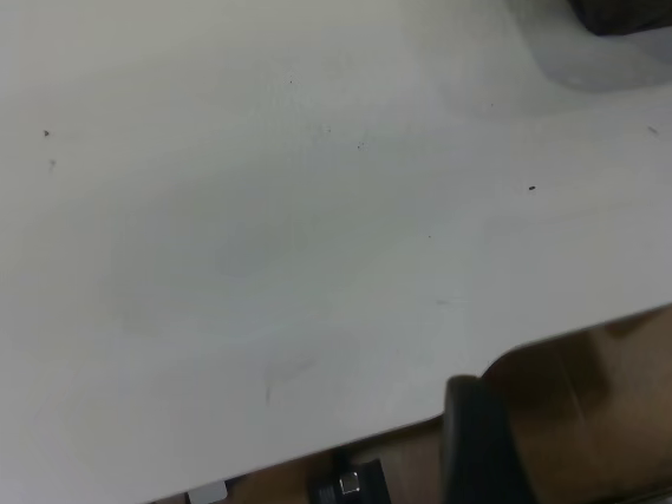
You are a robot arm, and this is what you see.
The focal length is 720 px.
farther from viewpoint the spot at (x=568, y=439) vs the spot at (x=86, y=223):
the spot at (x=568, y=439)
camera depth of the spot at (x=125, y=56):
46.3cm
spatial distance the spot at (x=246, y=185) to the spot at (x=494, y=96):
16.5cm
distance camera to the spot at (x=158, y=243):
42.8cm
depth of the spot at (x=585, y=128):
45.1cm
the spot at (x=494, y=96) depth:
45.7cm
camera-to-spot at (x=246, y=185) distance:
43.9cm
